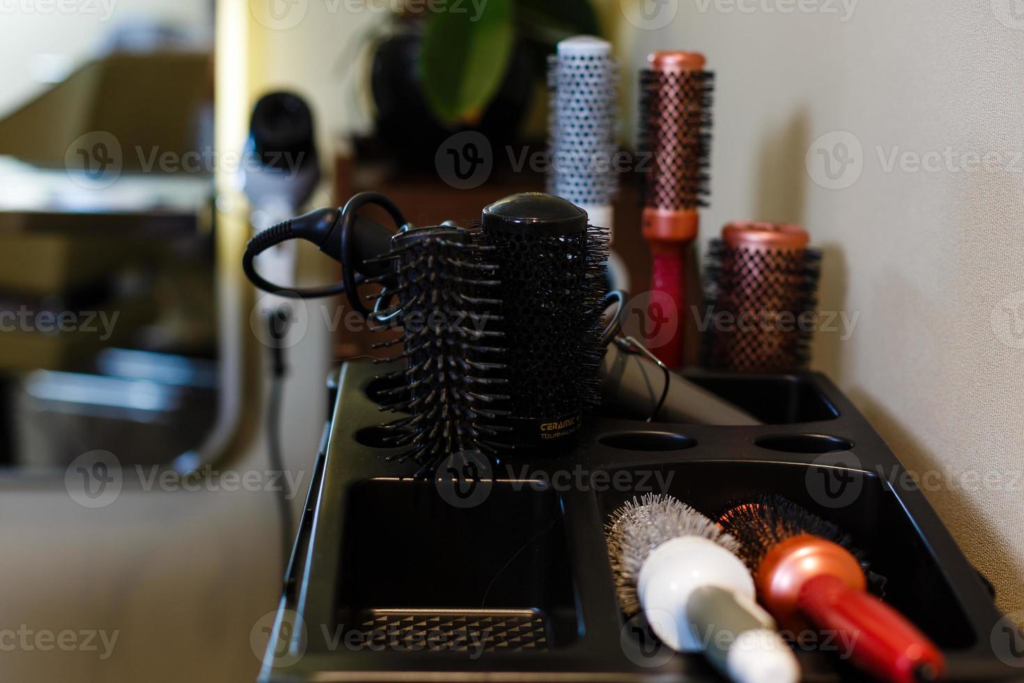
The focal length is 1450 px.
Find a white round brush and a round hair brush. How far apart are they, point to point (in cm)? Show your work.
White round brush: at (585, 126), depth ≈ 83.4 cm
Round hair brush: at (673, 174), depth ≈ 79.3 cm
Offset in the image plane ≈ 5.6 cm
Depth offset = 83.4 - 79.3 = 4.1 cm
Distance = √(offset in the image plane² + depth offset²) = √(5.6² + 4.1²) = 6.9 cm
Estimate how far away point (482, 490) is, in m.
0.640
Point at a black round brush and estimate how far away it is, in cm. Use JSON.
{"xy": [547, 311], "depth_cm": 65.5}
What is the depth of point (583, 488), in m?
0.643
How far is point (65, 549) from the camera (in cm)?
141.2
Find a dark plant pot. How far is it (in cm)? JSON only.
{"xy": [416, 113], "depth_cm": 122.6}
